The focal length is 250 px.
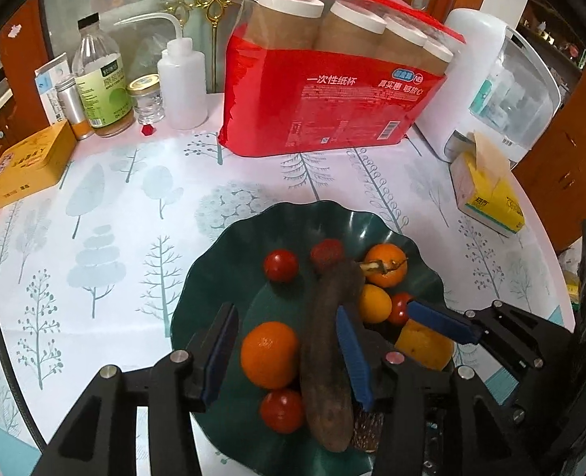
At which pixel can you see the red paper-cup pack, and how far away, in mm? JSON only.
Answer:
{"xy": [325, 106], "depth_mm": 235}

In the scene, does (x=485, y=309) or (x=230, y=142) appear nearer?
(x=485, y=309)

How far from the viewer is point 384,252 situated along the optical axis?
0.204 metres

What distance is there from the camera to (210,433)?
0.122 metres

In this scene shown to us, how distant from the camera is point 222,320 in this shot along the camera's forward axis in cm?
10.1

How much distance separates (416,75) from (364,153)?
0.139 metres

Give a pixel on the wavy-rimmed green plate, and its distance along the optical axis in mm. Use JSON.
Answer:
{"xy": [204, 280], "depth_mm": 182}

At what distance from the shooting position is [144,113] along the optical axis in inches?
11.16

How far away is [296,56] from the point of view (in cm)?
16.7

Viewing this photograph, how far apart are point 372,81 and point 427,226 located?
185 mm

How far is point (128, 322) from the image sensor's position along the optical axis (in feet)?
0.560

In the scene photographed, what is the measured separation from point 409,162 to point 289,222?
24.2cm

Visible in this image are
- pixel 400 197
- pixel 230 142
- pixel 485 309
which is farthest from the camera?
pixel 400 197

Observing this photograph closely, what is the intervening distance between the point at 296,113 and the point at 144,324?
9.72 inches

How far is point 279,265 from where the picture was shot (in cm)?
19.5

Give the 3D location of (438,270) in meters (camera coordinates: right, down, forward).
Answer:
(0.168, 0.036, 0.252)

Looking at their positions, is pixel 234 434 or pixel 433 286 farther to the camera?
pixel 433 286

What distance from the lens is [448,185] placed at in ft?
1.108

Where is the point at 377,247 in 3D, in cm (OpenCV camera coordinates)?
(7.5, 0.8, 21.2)
